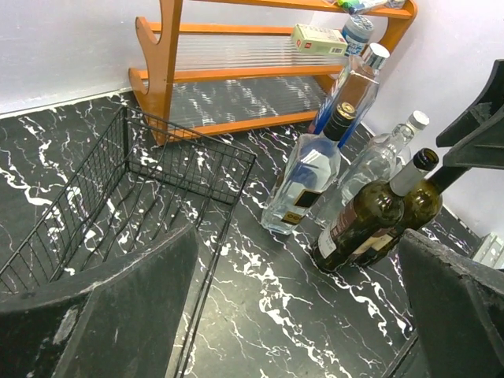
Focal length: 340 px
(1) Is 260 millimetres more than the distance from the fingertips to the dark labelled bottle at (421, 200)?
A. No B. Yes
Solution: A.
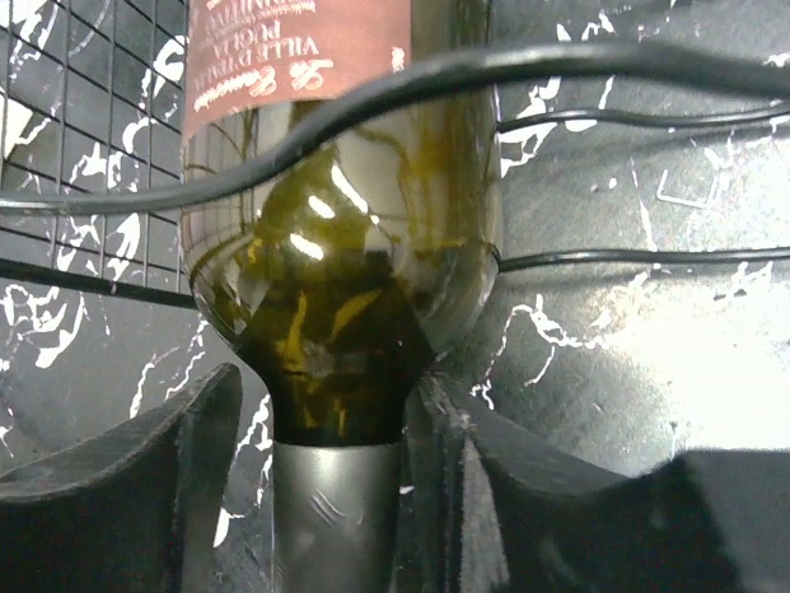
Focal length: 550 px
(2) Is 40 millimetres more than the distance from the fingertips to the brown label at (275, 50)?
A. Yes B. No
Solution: B.
